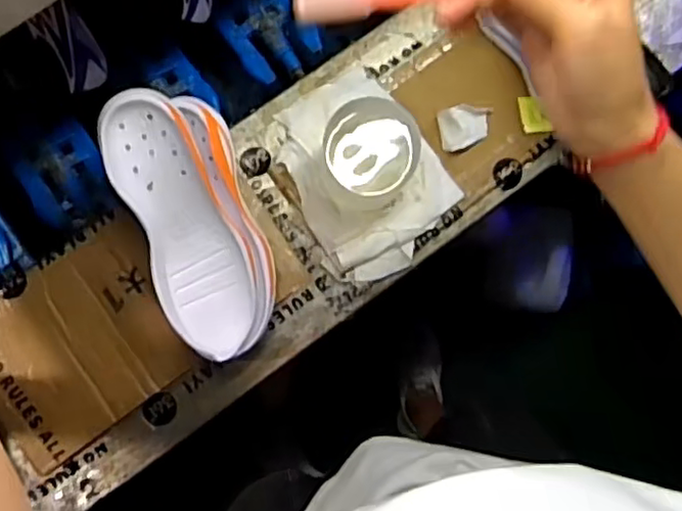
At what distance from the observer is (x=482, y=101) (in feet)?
2.346

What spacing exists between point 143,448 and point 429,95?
474 mm

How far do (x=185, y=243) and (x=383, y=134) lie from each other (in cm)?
22.9

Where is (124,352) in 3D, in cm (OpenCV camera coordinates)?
(-21.9, 9.7, 66.4)

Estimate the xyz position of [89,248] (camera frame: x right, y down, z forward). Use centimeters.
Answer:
(-25.8, -0.7, 67.1)

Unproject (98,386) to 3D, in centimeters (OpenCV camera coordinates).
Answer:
(-24.2, 13.1, 65.8)

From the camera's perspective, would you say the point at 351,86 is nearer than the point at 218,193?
No

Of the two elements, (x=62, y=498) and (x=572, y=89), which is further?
(x=62, y=498)

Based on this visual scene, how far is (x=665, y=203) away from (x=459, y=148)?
1.146ft

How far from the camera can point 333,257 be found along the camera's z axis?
0.687 meters

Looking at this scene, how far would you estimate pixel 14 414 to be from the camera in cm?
65.0

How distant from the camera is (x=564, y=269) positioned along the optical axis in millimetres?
1199

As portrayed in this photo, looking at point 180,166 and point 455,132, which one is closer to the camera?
point 180,166

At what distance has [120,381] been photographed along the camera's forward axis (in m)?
0.660

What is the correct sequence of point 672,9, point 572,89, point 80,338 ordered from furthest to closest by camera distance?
point 672,9, point 80,338, point 572,89

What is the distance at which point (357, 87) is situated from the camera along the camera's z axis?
71.2 cm

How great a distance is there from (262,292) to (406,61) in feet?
0.988

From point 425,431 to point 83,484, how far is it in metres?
0.796

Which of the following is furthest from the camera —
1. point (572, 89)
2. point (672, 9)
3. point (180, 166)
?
point (672, 9)

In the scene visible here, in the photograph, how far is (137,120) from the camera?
1.917ft

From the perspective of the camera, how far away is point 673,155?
0.345m

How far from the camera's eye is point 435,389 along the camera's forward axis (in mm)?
1326

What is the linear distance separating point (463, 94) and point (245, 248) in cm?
29.7
